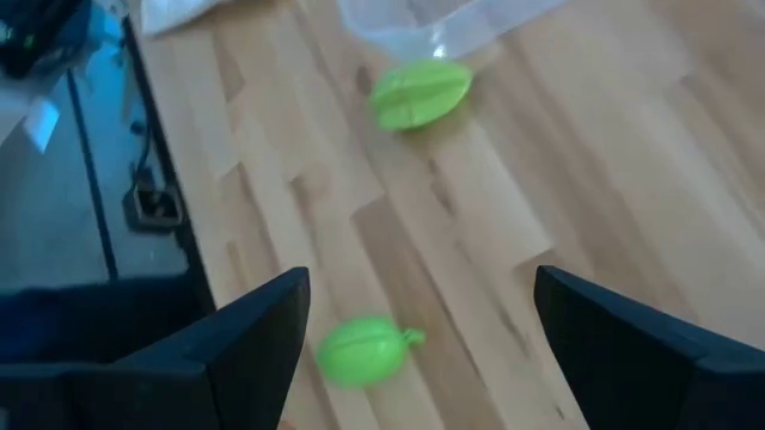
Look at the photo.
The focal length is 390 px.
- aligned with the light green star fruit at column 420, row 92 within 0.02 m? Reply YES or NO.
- NO
